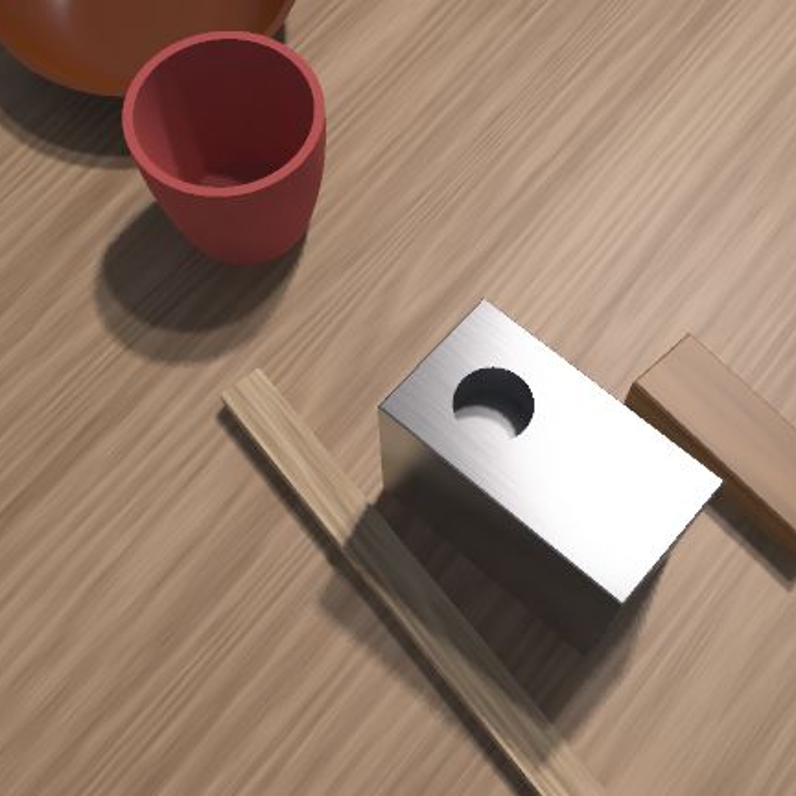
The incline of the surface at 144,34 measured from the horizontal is 0 degrees.
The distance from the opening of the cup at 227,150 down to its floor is 48 mm.
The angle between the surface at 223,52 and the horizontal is 88 degrees.
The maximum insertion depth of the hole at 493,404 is 13 mm.
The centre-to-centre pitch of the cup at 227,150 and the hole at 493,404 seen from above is 120 mm.
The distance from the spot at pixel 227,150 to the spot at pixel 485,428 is 144 mm.
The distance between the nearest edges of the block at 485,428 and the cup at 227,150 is 68 mm.
